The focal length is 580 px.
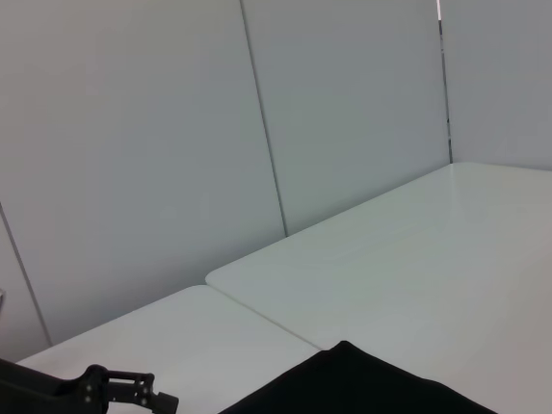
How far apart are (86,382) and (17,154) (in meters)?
0.40

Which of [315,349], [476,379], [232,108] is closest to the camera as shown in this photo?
[476,379]

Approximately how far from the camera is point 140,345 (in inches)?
28.07

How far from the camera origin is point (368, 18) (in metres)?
0.95

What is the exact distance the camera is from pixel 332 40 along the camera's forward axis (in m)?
0.92

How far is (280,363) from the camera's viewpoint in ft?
2.02

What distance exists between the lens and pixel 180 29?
800 mm

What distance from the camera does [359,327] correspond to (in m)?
0.65

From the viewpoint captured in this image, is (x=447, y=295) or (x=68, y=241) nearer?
(x=447, y=295)

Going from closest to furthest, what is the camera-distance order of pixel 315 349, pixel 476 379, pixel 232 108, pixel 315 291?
pixel 476 379, pixel 315 349, pixel 315 291, pixel 232 108

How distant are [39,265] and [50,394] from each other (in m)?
0.38

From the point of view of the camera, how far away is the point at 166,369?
65.0 centimetres

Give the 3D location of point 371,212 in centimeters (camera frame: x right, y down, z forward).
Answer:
(16.0, 0.9, 97.6)

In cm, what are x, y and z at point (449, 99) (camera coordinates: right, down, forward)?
(31.7, -19.6, 107.0)

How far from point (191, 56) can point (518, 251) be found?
50.7 centimetres

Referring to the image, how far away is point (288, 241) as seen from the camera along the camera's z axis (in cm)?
93.0

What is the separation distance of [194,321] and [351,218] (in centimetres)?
34.3

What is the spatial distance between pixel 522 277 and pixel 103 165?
0.55 metres

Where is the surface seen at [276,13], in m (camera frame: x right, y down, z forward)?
(0.000, -0.285, 0.863)

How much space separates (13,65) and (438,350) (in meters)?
0.59

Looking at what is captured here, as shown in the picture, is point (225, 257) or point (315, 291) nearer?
point (315, 291)

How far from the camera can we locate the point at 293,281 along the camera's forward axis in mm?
790

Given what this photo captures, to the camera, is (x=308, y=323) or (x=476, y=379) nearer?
(x=476, y=379)
